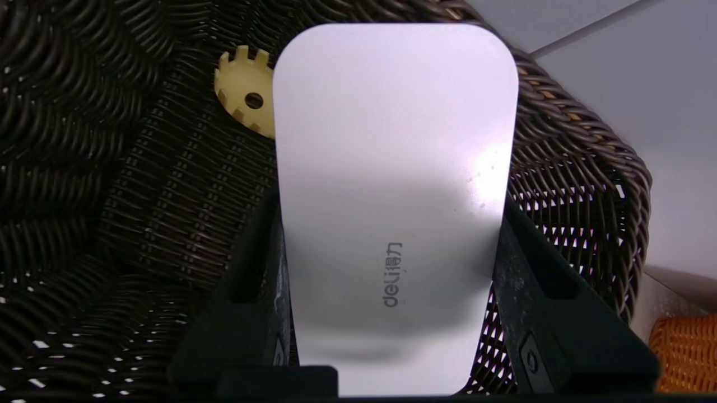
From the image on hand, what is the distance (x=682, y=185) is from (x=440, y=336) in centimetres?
20.5

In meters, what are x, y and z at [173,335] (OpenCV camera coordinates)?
(-0.079, 0.056, 0.153)

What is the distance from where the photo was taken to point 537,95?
0.173 meters

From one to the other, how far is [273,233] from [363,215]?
2.6cm

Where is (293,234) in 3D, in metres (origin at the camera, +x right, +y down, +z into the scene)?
(-0.019, 0.009, 0.106)

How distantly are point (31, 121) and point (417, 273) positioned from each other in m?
0.141

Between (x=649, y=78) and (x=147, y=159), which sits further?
(x=147, y=159)

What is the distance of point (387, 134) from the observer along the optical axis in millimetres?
96

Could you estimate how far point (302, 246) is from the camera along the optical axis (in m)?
0.108

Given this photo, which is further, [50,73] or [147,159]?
[147,159]

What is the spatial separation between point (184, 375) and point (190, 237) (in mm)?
136

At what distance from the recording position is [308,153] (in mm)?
98

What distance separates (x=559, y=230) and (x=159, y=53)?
0.822 ft

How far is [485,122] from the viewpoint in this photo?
9.5cm

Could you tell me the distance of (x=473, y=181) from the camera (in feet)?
0.331

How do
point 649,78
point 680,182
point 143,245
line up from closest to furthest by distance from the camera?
point 649,78 < point 143,245 < point 680,182

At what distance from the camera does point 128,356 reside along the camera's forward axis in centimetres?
13.2

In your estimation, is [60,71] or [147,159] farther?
[147,159]

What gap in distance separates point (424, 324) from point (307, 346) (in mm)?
40

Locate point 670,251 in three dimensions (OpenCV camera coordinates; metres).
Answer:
(0.270, 0.041, 0.308)

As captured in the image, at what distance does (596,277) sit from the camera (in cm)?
20.4

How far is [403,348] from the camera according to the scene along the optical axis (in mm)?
122

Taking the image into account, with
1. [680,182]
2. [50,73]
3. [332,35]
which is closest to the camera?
[332,35]
